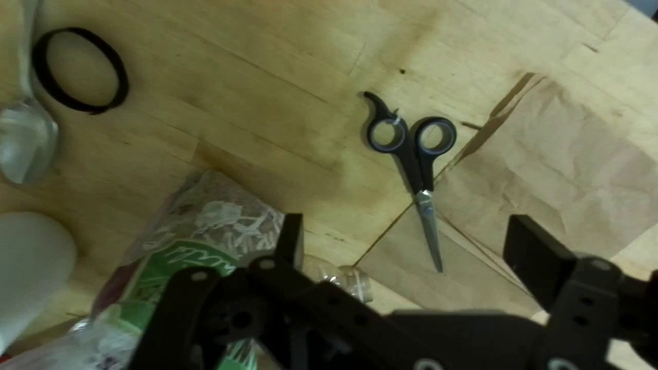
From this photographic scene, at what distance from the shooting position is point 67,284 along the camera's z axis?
36.2cm

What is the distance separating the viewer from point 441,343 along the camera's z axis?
8.6 centimetres

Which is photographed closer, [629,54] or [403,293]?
[629,54]

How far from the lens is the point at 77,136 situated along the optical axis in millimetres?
286

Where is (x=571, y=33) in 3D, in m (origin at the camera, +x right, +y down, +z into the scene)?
(0.148, -0.095, 0.234)

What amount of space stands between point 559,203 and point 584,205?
0.020m

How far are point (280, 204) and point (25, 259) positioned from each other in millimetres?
195

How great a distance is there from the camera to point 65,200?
31.5 centimetres

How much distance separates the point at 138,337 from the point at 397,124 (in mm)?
197

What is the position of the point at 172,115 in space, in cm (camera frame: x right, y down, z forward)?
(-11.6, -5.1, 27.5)

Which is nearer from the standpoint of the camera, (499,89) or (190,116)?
(499,89)

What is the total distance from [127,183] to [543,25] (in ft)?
1.046

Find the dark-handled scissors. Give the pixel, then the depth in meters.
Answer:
(418, 177), 0.281 meters

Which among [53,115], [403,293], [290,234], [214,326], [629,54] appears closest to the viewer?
[214,326]

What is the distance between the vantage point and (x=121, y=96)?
0.263m

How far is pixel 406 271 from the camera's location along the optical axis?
1.085 feet

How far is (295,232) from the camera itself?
0.137 metres

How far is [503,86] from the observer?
0.251 metres
